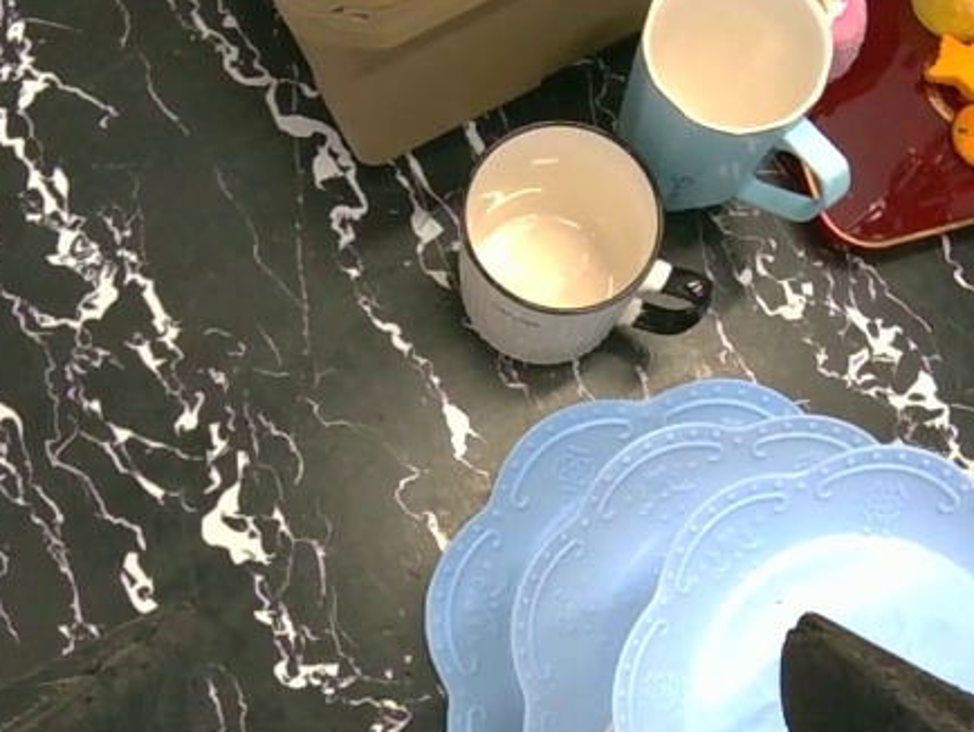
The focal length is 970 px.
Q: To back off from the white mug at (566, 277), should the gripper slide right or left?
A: left
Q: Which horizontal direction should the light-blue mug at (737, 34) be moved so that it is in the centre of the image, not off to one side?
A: left
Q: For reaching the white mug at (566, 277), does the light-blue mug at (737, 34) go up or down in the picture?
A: down
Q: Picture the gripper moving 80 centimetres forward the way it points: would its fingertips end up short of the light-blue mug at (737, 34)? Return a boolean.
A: false
